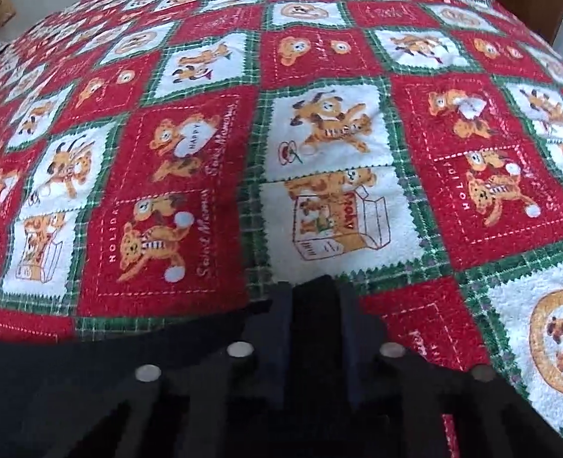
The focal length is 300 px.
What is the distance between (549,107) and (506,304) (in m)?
0.19

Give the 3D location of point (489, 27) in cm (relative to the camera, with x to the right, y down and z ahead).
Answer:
(24.7, -24.3, 24.0)

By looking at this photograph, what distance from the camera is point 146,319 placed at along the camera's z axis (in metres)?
0.13

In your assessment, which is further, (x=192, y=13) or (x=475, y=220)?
(x=192, y=13)

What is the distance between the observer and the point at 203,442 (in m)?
0.05

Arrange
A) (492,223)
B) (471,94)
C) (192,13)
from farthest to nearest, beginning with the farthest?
(192,13)
(471,94)
(492,223)

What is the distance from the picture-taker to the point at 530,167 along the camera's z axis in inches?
5.42

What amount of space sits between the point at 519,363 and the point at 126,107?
0.30m

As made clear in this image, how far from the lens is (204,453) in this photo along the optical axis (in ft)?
0.15

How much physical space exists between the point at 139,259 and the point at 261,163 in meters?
0.09

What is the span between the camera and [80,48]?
0.34 m

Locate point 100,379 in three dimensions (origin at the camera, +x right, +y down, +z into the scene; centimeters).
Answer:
(-8.4, 6.9, 10.8)

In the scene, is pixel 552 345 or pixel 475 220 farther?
pixel 475 220

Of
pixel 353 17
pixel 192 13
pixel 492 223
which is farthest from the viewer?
pixel 192 13

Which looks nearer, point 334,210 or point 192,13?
point 334,210

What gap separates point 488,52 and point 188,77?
11.04 inches

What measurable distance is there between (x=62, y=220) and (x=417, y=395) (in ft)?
0.69

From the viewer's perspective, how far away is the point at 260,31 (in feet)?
0.80

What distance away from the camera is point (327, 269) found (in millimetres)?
131

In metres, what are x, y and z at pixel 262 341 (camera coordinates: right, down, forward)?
(-0.006, 0.034, 0.089)

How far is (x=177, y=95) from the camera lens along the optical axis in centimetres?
20.5

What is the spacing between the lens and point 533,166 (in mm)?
137

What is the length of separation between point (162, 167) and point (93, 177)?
56mm
